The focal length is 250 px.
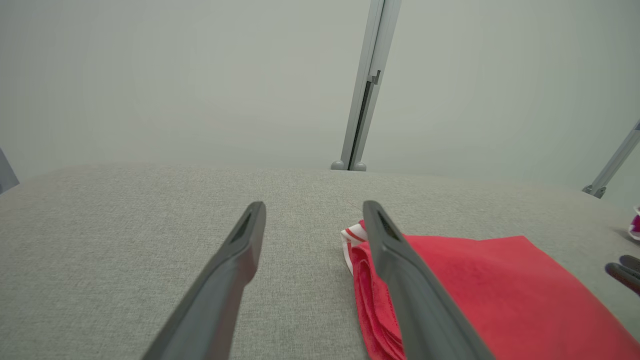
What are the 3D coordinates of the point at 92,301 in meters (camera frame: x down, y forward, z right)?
(0.081, 0.170, -0.167)

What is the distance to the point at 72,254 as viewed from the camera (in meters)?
0.203

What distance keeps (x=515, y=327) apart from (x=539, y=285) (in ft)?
0.172

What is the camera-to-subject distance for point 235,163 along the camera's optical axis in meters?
0.712

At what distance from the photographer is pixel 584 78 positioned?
0.690m

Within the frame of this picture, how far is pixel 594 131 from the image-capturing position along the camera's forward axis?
797 mm

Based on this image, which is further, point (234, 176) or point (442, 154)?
point (442, 154)

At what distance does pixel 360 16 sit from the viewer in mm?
557

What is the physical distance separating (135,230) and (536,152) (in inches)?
43.68

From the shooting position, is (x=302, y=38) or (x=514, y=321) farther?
(x=302, y=38)

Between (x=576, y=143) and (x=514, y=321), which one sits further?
(x=576, y=143)

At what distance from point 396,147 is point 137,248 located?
0.693m

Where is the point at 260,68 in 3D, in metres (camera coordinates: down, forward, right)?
(-0.298, 0.590, -0.146)

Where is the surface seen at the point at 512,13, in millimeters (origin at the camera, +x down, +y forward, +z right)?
(-444, 581, 480)

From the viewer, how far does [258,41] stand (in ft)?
1.833

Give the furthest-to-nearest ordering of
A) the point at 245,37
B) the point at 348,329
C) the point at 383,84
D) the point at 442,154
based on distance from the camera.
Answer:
the point at 442,154 > the point at 383,84 > the point at 245,37 > the point at 348,329

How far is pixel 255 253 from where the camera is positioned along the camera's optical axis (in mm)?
81

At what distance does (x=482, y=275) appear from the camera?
0.647ft

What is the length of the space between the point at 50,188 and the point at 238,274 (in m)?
0.387

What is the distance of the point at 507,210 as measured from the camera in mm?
370

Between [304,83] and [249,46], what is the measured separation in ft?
0.498

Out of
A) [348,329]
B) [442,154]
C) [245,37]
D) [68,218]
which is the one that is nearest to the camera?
[348,329]

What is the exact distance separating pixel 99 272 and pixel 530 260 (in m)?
0.391
